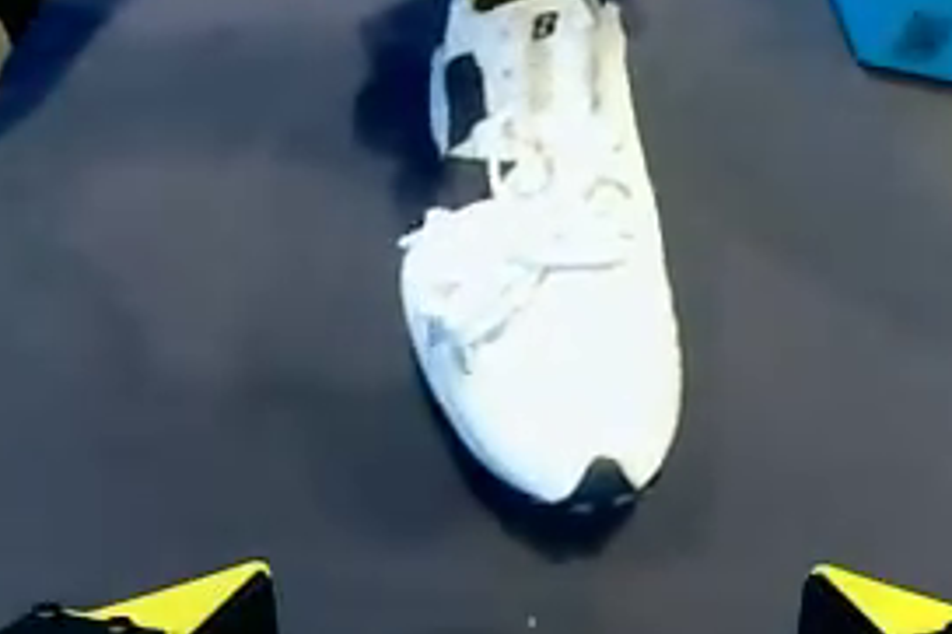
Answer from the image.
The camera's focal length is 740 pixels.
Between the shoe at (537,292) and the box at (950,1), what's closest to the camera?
The shoe is closest.
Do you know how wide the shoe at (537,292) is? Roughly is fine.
0.10 meters, roughly.
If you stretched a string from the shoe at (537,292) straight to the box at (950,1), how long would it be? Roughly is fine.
The distance is about 0.38 meters.
